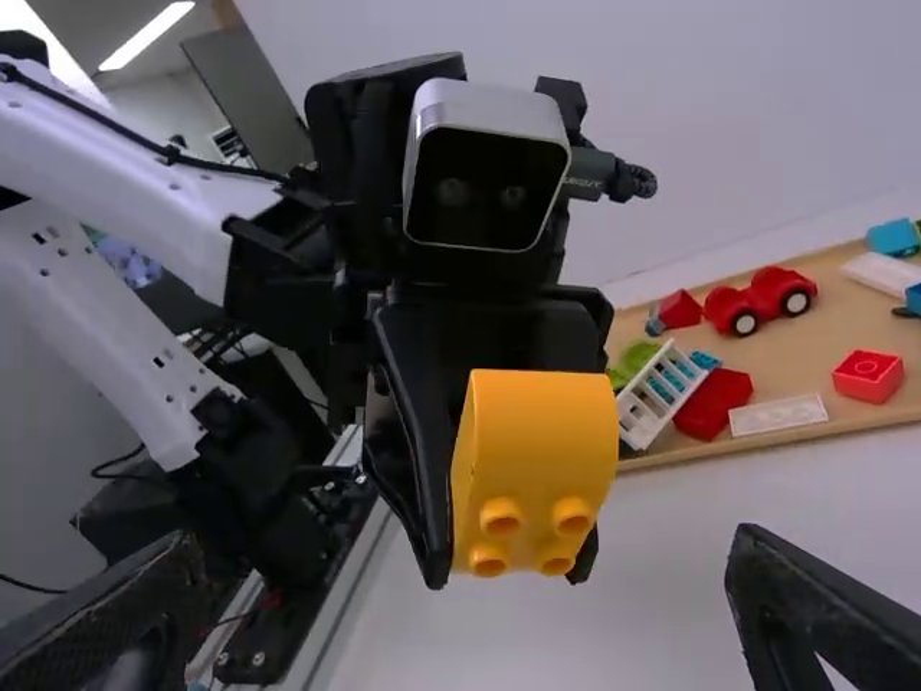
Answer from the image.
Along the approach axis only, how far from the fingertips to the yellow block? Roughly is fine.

2cm

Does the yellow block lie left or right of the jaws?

right

